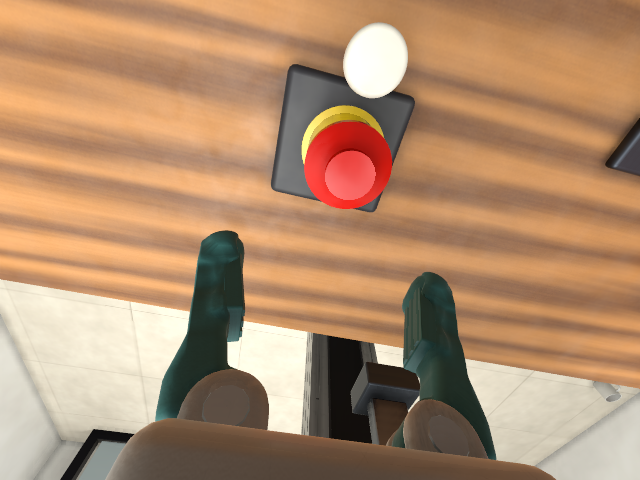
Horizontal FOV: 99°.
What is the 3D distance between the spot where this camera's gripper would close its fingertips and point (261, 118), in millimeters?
208

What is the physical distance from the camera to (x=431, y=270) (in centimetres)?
36.0

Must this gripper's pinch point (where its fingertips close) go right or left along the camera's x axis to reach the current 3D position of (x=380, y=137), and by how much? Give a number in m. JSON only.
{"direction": "right", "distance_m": 0.041}

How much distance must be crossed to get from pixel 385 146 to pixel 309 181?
0.206ft

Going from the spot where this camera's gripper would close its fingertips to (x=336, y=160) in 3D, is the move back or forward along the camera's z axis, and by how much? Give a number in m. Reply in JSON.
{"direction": "forward", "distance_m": 0.068}

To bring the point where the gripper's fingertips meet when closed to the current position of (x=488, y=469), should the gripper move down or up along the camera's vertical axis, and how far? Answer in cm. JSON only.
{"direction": "down", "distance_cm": 2.4}

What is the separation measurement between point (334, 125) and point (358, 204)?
6.4 cm

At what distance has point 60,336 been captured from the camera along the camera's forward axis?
158.3 centimetres

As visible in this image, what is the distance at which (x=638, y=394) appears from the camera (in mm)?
1808

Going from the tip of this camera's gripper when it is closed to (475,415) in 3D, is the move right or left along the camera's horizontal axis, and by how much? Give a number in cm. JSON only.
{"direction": "right", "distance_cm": 3.7}

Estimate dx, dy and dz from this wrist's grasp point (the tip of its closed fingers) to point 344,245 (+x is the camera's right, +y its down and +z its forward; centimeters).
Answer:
(2.7, -0.7, 22.0)

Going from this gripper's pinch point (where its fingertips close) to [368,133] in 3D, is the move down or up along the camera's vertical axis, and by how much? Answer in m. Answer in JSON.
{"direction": "up", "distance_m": 0.090}

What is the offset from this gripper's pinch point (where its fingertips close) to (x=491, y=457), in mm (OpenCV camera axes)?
(36, 37, -59)

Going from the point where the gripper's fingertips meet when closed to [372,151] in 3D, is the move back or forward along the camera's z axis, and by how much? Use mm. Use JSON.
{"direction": "forward", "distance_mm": 75}

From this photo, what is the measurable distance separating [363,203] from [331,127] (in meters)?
0.064

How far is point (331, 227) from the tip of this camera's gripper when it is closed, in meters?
0.209

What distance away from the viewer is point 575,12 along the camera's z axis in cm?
22.6

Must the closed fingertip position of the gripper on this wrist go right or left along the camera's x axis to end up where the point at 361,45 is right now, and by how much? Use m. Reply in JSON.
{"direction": "right", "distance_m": 0.024}

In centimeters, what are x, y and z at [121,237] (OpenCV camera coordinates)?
(-24.6, -0.3, 33.9)

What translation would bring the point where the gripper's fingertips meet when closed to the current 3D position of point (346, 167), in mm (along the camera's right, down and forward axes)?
(15, -65, 70)
